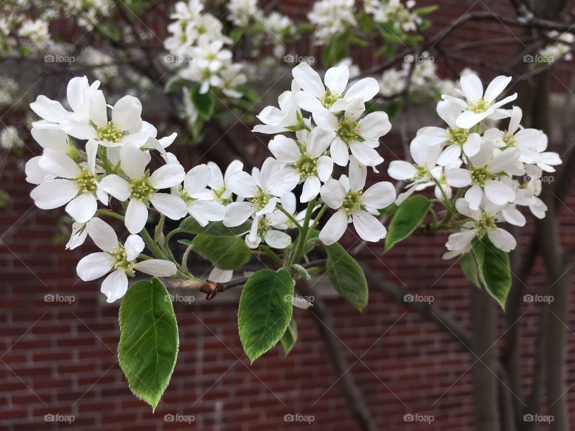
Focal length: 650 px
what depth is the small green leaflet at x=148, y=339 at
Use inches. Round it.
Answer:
8
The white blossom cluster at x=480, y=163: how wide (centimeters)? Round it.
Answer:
6
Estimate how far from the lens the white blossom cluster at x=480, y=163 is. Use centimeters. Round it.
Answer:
23
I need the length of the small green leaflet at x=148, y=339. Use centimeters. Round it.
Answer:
4
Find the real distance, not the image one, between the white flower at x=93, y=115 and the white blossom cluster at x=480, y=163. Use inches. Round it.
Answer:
5
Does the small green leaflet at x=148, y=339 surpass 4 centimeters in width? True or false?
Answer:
False
